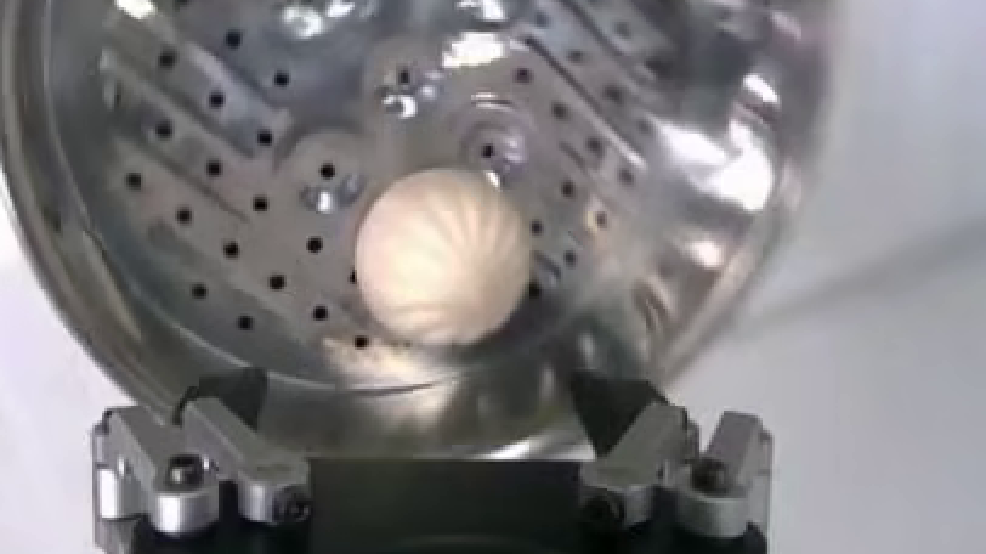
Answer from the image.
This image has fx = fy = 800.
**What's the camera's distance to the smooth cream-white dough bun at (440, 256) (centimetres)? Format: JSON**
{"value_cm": 33.5}

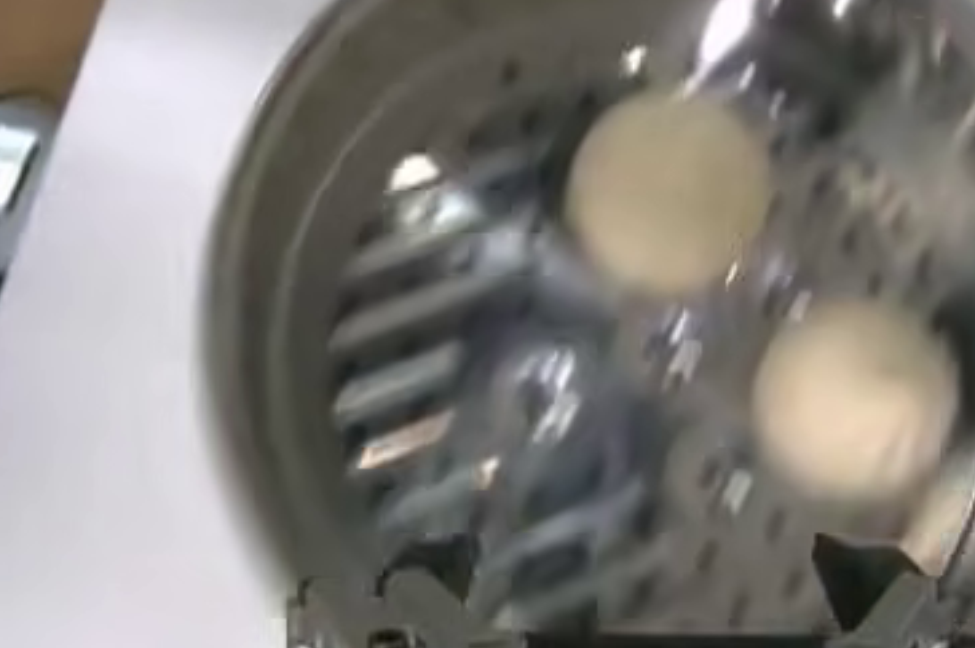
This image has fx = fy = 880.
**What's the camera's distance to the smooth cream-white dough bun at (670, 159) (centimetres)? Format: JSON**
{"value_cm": 31.1}

